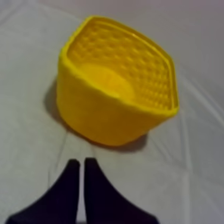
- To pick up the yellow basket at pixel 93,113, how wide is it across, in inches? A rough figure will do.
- Best guess: 6 in.
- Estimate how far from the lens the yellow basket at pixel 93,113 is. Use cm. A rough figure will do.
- Looks like 30 cm.
